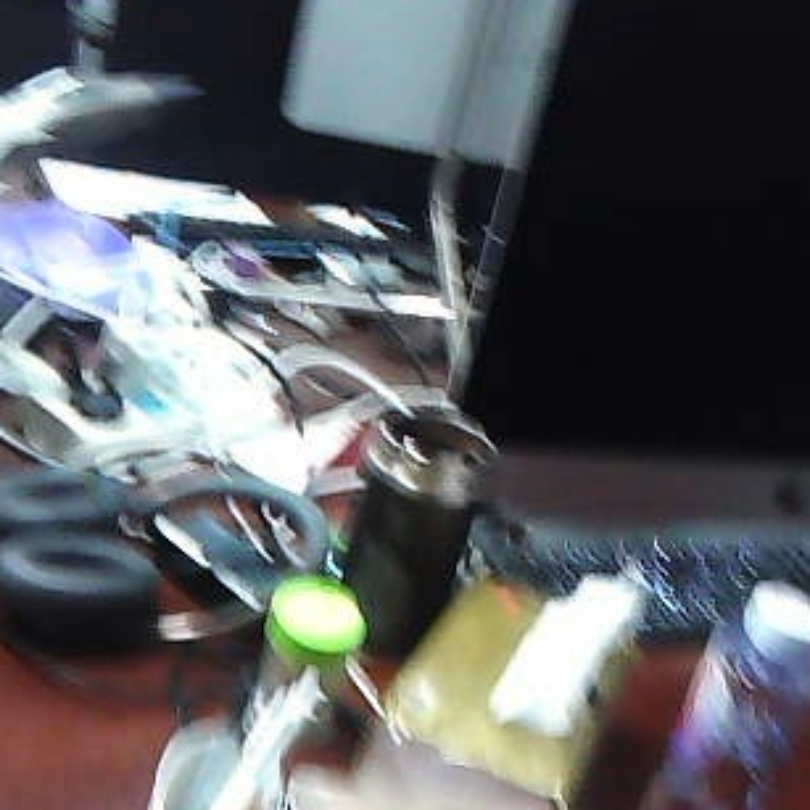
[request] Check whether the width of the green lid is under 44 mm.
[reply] Nope
